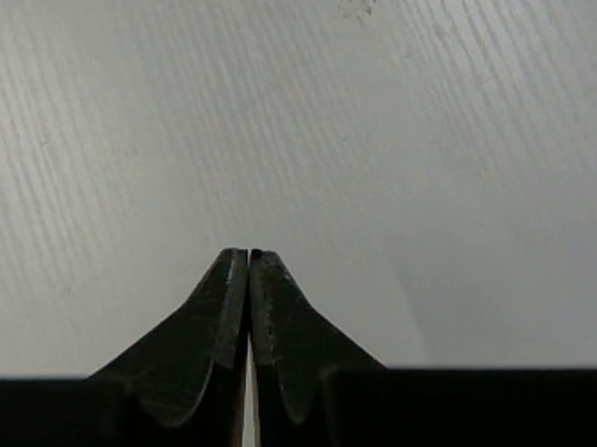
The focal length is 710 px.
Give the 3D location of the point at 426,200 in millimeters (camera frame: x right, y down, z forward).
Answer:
(36, -7, 204)

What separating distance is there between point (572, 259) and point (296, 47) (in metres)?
0.098

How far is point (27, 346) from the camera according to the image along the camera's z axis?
0.222 metres

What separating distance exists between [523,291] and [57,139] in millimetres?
146

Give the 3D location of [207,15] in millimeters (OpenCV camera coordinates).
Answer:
(-28, -64, 209)

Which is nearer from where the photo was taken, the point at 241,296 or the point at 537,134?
the point at 241,296

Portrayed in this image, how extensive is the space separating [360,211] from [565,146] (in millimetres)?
59

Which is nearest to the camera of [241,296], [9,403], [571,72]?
[9,403]

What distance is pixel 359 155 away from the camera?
20.6cm

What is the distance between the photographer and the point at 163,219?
8.42 inches

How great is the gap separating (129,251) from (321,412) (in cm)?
18.9

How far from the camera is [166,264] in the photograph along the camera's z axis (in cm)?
21.4

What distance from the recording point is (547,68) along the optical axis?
0.198m

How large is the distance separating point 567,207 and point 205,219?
0.103m

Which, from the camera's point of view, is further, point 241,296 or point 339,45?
point 339,45

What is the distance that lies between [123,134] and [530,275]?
4.96 inches

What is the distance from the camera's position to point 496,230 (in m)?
0.202

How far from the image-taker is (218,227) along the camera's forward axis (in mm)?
212

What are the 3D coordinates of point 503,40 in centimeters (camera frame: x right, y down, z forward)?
(5.8, -5.2, 19.9)

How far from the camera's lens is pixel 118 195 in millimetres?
215

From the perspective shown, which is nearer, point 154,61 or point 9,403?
point 9,403

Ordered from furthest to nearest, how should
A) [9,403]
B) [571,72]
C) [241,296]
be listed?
1. [571,72]
2. [241,296]
3. [9,403]

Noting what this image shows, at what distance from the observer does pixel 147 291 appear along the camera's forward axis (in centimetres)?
21.6
